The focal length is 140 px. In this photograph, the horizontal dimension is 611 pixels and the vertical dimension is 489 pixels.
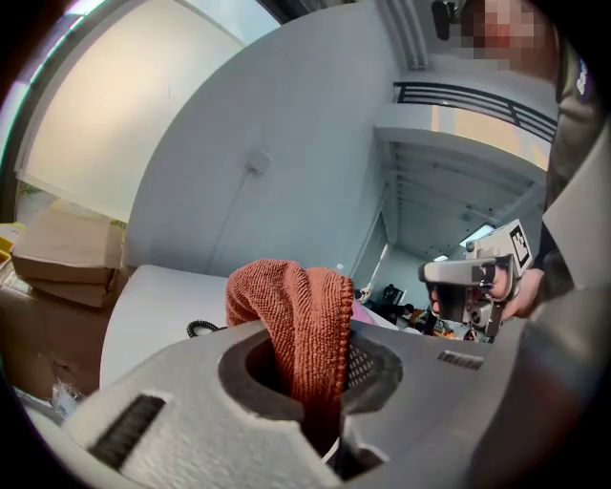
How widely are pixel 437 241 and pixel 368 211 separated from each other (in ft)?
9.845

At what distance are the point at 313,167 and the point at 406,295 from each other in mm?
5038

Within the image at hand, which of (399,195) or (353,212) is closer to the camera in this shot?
(353,212)

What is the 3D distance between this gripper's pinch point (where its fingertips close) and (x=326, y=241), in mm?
1134

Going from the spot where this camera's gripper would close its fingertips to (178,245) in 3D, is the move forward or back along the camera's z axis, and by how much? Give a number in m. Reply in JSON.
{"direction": "forward", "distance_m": 0.326}

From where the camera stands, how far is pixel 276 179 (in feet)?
2.176

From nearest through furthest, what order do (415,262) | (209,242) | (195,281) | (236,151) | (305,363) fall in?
(305,363) → (195,281) → (236,151) → (209,242) → (415,262)

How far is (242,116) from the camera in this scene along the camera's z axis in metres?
0.424

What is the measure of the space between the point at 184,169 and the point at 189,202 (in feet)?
0.388

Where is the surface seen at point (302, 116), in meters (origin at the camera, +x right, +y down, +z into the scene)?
(-0.016, -0.668, 0.605)

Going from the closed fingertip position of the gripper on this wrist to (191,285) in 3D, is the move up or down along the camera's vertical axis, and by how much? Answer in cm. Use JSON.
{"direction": "down", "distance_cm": 7.7}

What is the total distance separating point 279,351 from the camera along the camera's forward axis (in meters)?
0.073

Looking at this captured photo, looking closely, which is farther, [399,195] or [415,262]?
[415,262]

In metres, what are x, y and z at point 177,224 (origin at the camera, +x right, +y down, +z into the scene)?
(-0.459, -0.068, 0.413)

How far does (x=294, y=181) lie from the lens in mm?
751

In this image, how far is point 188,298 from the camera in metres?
0.316

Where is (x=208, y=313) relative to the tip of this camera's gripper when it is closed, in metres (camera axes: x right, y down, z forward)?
(-0.255, 0.126, 0.197)

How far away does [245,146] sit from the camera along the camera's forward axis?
494 mm

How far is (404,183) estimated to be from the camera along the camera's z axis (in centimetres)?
202.8

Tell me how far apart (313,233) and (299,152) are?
55.5cm

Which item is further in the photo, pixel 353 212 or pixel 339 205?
pixel 353 212

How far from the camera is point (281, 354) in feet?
0.240

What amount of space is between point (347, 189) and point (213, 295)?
1208 mm

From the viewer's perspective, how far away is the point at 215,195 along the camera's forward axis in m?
0.487

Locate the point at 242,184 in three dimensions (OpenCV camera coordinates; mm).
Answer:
(-266, -250, 553)

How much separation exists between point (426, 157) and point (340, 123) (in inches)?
53.72

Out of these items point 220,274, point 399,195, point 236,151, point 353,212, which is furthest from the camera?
point 399,195
